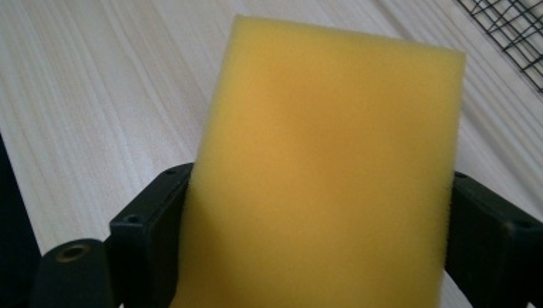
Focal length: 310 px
- Which is the far one, the spot at pixel column 94, row 7 or the yellow sponge @ column 327, row 180?
- the spot at pixel column 94, row 7
- Which is the far one, the spot at pixel column 55, row 123 or the spot at pixel column 523, row 160?
- the spot at pixel column 55, row 123
- Which is the far one, the spot at pixel column 533, row 62 or the spot at pixel column 344, row 130?
- the spot at pixel column 533, row 62
- Which is the far one, the spot at pixel column 308, row 65 or the spot at pixel column 232, row 9?
- the spot at pixel column 232, row 9
- What's the 3D distance the yellow sponge @ column 327, row 180 to the spot at pixel column 533, row 62? In meters, please.
- 0.154 m
